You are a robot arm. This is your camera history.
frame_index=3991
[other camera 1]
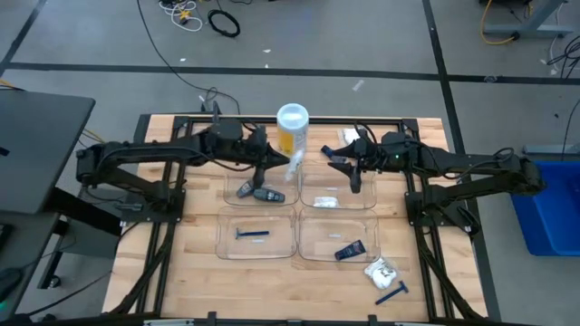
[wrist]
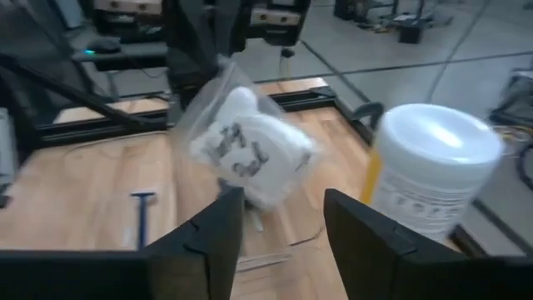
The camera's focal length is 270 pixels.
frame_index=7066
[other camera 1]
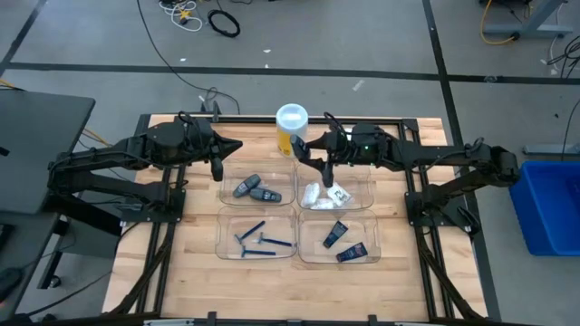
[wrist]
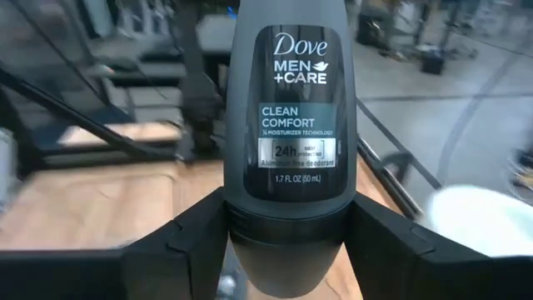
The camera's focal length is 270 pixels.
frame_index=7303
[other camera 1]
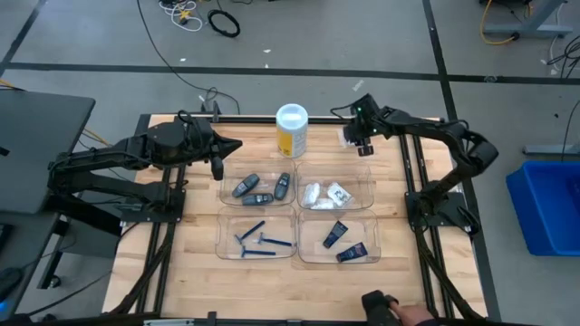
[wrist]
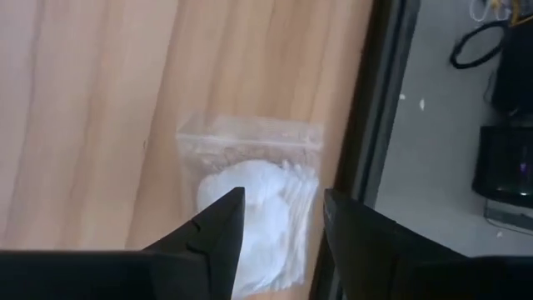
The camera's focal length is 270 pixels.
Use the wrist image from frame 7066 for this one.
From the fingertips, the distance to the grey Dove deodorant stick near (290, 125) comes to 3.7 cm.
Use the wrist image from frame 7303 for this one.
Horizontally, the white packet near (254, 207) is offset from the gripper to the left.
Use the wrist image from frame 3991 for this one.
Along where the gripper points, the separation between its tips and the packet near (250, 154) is 5.3 cm.
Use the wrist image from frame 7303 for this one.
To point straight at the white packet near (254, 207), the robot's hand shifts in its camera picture down.
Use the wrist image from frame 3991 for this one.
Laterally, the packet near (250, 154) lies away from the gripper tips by 1.9 cm to the left.
